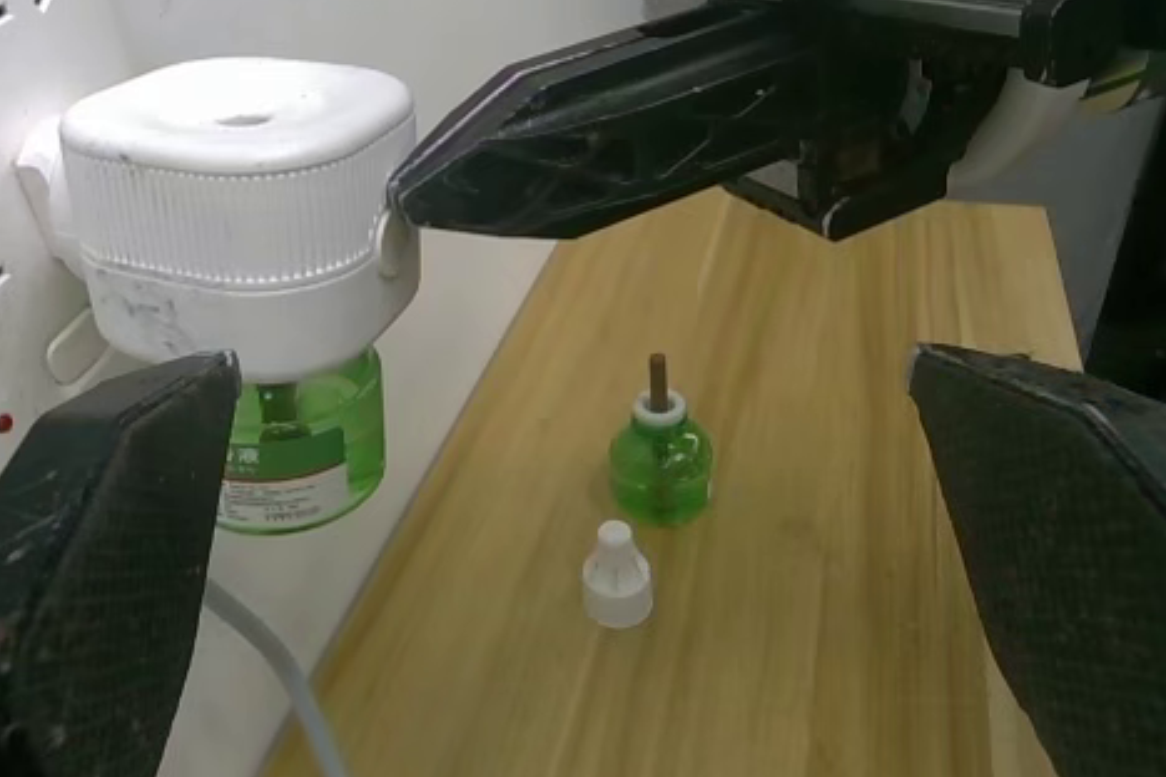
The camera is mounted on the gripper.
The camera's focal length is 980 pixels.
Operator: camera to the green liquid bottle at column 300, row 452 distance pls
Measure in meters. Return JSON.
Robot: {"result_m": 0.173}
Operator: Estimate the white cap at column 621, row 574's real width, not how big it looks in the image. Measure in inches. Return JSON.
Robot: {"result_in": 1.0}
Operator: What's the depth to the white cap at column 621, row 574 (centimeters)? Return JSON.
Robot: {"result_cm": 36.1}
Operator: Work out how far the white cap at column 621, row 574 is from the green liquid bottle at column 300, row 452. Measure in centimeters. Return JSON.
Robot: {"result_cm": 21.9}
